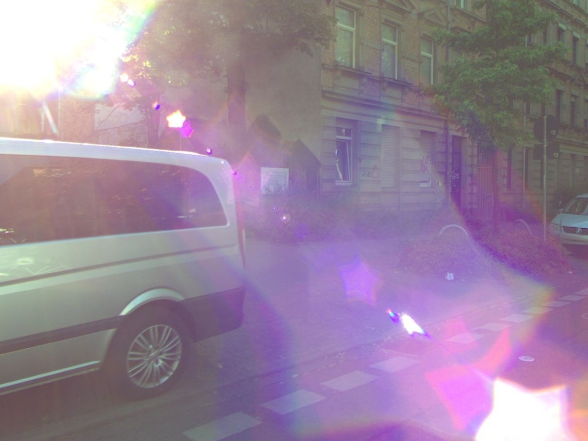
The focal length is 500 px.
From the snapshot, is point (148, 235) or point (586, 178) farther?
point (586, 178)

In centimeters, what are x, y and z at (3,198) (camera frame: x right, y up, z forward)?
(-182, 13, 300)

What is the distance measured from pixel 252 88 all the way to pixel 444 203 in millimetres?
7573

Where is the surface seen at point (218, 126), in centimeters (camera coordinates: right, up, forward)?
(-272, 324, 1765)

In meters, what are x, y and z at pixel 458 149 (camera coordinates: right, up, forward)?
(6.79, 2.86, 21.10)

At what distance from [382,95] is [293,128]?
3439 mm

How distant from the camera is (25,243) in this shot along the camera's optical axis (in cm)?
310

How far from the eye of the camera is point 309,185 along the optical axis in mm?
14672

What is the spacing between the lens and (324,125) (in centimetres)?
1496

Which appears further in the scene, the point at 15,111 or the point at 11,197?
the point at 15,111

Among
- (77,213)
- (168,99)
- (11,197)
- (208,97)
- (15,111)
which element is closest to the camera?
(11,197)

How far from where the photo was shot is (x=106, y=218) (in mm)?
3456

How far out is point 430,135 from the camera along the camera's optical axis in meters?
19.5

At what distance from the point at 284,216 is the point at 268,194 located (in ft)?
2.40

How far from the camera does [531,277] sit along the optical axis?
952 cm

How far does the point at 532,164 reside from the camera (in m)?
26.1

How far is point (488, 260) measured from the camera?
9174 mm

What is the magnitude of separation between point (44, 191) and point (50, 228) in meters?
0.24

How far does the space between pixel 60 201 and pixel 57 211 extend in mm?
68

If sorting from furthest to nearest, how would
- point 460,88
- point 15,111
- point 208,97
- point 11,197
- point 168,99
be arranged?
point 15,111
point 168,99
point 208,97
point 460,88
point 11,197

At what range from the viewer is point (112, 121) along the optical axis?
2486cm

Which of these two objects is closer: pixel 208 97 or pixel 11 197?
pixel 11 197

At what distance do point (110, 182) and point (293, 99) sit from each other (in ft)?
41.6
